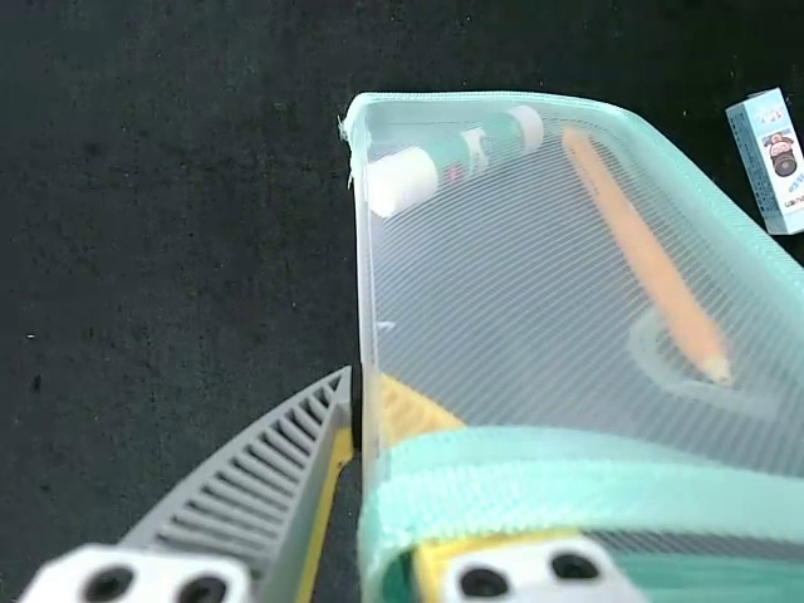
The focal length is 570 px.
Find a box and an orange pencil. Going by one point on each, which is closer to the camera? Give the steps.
Box: at (769, 162), depth ≈ 24.1 cm
Orange pencil: at (641, 258), depth ≈ 21.0 cm
Depths: 21.0 < 24.1
Closer: orange pencil
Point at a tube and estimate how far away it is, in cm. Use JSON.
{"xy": [446, 162], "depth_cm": 24.8}
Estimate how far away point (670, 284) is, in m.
0.200
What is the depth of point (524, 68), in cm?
26.0
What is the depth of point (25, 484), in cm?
29.7
